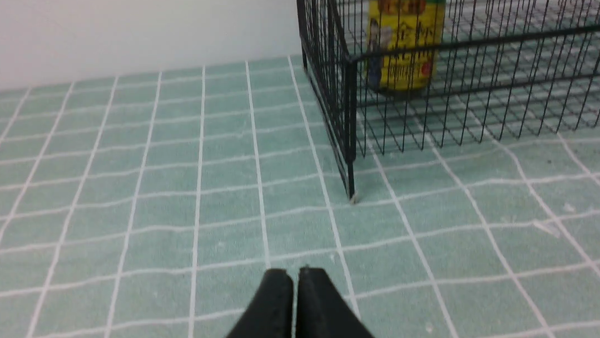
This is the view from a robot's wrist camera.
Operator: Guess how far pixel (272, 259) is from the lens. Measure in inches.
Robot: Roughly 12.7 inches.
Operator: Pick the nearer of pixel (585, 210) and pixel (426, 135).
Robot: Pixel (585, 210).
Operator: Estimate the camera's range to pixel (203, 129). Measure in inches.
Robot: Roughly 18.3 inches.
